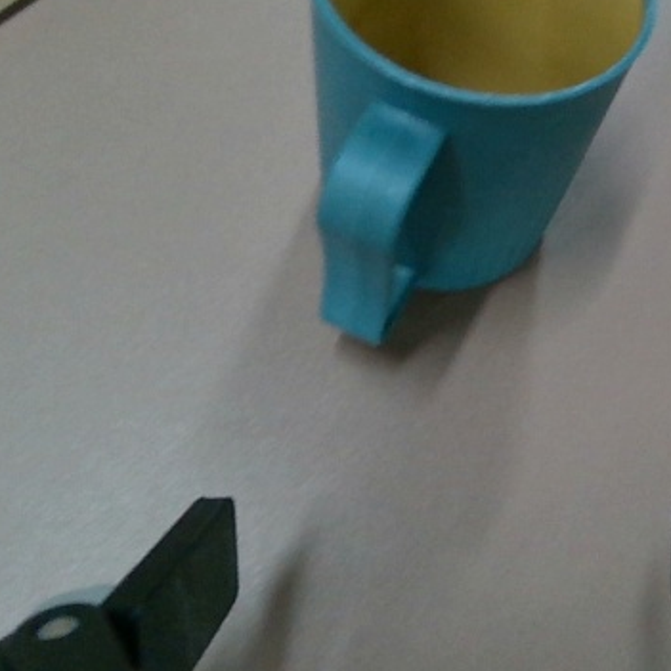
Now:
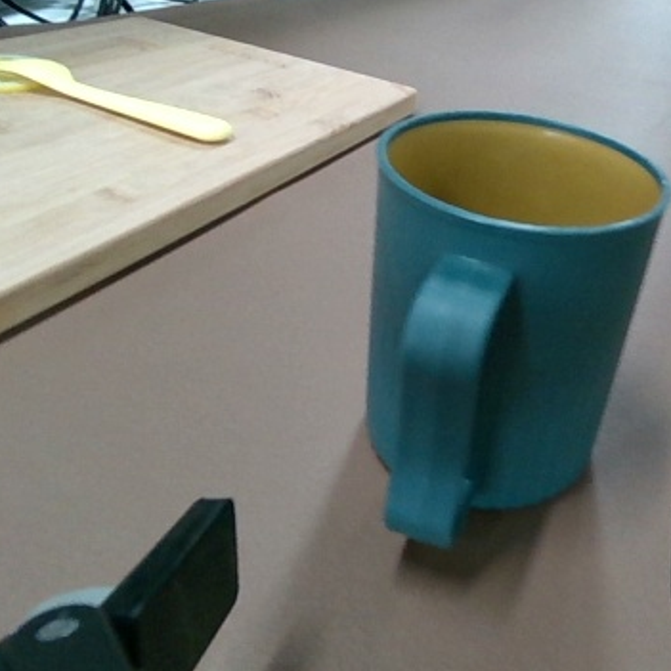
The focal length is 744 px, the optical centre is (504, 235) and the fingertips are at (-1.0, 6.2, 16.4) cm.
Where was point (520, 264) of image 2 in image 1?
[456, 125]
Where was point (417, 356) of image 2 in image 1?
[334, 220]
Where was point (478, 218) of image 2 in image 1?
[409, 78]
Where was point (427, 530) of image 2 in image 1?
[359, 332]
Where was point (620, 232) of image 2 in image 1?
[576, 97]
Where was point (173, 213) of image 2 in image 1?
out of view
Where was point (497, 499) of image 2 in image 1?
[439, 283]
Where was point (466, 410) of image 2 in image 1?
[386, 265]
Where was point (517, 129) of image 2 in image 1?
out of view
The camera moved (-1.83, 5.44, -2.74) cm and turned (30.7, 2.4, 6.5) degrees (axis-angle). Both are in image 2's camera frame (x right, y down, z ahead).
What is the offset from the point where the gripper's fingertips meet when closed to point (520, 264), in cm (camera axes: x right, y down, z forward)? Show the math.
Match in image 1: (456, 125)
Lens distortion: small
With the camera's turn undone = (456, 125) rotated by (-30.7, -2.4, -6.5) degrees = (431, 548)
Parallax in y = 548 - 264 = 284 px
Pixels from centre = 548 - 235 = 313 px
Depth = (focal length × move down - pixels from centre × move ahead) / parallax = (744 × 5.44 - 313 × (-2.74)) / 284 = (4047.36 - (-857.62)) / 284 = 4904.98 / 284 = 17.3 cm
Right of the camera = (x - centre x) × depth / focal length = (520 - 504) × 17.3 / 744 = 0.4 cm
Down from the camera = (y - centre y) × depth / focal length = (264 - 235) × 17.3 / 744 = 0.7 cm
Offset = (right, down, depth) - fingertips = (0.4, 0.7, 17.3) - (-1.0, 6.2, 16.4) = (1.4, -5.5, 0.9) cm
Would closing now pinch that exact spot? no
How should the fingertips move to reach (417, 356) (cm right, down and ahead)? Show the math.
Match in image 1: (334, 220)
Lens distortion: small
With the camera's turn undone = (334, 220) rotated by (-30.7, -2.4, -6.5) degrees = (295, 685)
Parallax in y = 685 - 356 = 329 px
Pixels from centre = 685 - 235 = 450 px
Depth = (focal length × move down - pixels from centre × move ahead) / parallax = (744 × 5.44 - 450 × (-2.74)) / 329 = (4047.36 - (-1233)) / 329 = 5280.36 / 329 = 16.0 cm
Right of the camera = (x - centre x) × depth / focal length = (417 - 504) × 16.0 / 744 = -1.9 cm
Down from the camera = (y - centre y) × depth / focal length = (356 - 235) × 16.0 / 744 = 2.6 cm
Offset = (right, down, depth) - fingertips = (-1.9, 2.6, 16.0) - (-1.0, 6.2, 16.4) = (-0.9, -3.6, -0.4) cm
Would closing now pinch that exact spot? no
